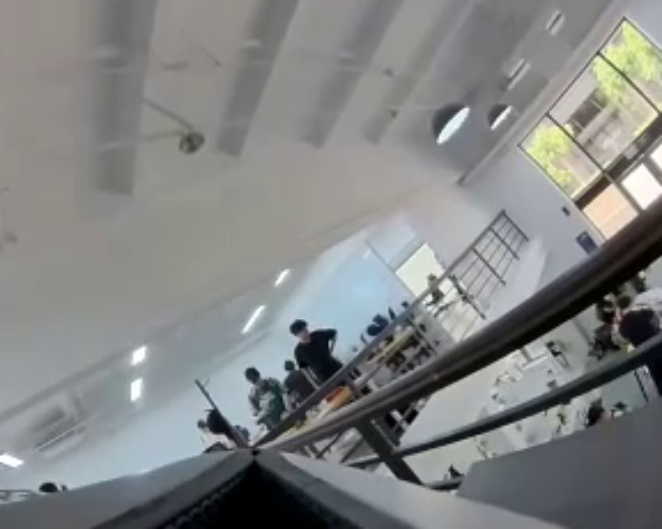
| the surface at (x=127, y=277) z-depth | 257 centimetres |
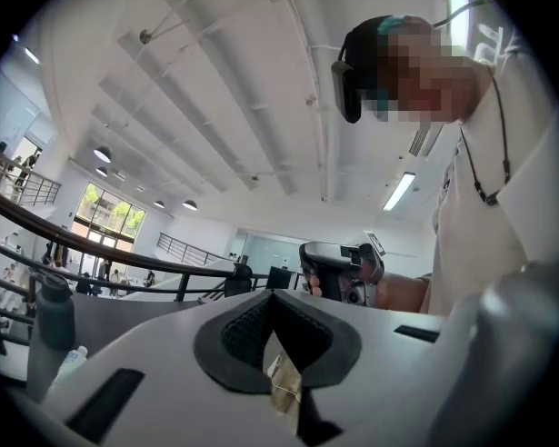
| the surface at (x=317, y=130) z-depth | 196 centimetres |
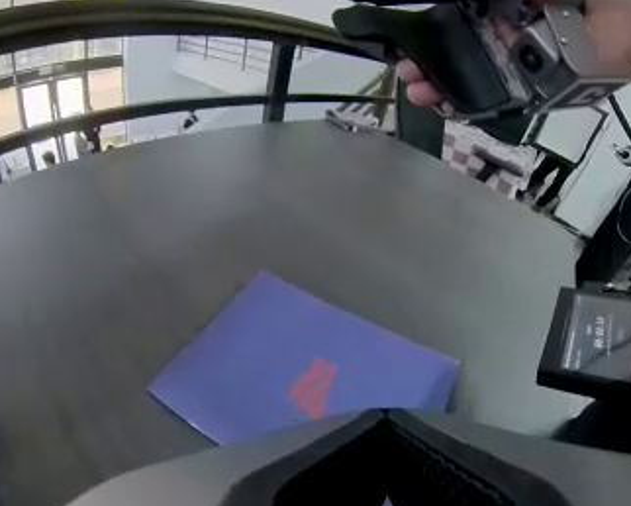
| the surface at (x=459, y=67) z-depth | 16 centimetres |
